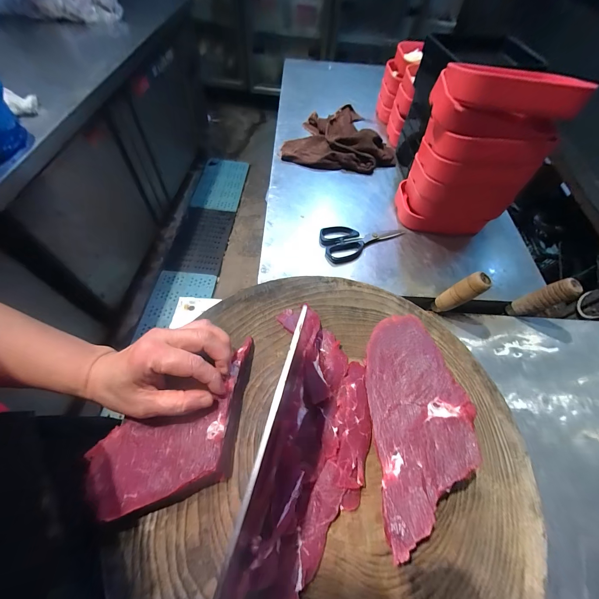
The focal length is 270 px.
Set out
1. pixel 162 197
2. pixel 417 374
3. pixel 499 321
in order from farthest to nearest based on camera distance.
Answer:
pixel 162 197
pixel 499 321
pixel 417 374

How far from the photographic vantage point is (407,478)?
0.763 ft

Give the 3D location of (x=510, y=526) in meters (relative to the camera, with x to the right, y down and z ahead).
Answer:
(0.192, 0.207, 0.246)

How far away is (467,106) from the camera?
388mm

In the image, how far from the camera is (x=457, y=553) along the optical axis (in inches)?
9.32

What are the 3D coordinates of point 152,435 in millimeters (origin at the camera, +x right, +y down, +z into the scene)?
(-136, 125, 250)

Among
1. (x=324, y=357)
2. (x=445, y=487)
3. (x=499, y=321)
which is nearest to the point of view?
(x=445, y=487)

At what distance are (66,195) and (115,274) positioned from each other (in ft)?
1.379

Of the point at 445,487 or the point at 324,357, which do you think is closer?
the point at 445,487

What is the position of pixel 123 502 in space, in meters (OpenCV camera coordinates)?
(-0.146, 0.169, 0.225)

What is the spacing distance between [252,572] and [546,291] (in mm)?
533

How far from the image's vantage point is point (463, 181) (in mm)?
461

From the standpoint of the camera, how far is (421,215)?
1.742 feet

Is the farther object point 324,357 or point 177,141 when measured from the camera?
point 177,141

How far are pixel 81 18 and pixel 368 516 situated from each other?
1.683 metres

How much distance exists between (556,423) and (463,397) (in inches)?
10.51

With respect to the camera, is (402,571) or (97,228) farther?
(97,228)

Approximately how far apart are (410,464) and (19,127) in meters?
1.033

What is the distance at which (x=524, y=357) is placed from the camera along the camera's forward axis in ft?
1.466

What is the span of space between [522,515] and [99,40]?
5.659 ft

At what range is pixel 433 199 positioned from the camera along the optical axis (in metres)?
0.498

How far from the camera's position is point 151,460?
0.240 m

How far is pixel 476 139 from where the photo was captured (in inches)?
16.16
